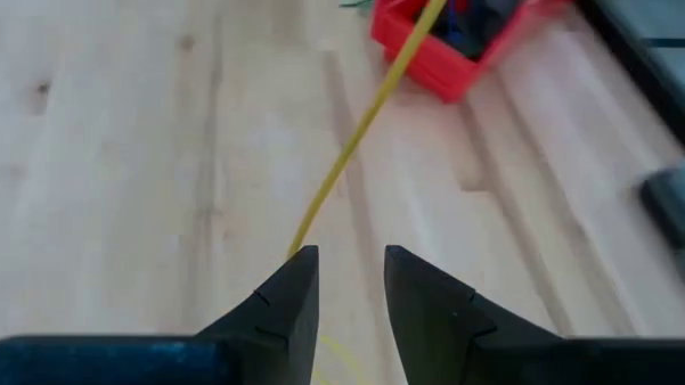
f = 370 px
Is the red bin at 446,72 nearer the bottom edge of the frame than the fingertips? no
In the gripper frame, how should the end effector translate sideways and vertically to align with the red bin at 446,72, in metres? 0.09 m to the right / 0.05 m up
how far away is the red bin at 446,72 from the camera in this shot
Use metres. 0.30 m
